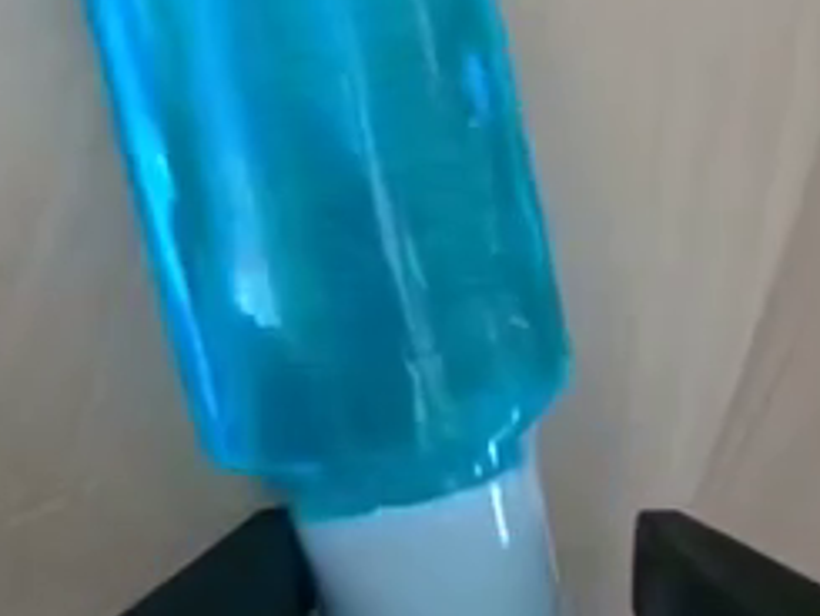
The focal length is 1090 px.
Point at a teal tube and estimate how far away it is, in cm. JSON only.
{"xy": [299, 148], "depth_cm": 8.4}
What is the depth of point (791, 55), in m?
0.11
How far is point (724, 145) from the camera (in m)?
0.11
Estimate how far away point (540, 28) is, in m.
0.11
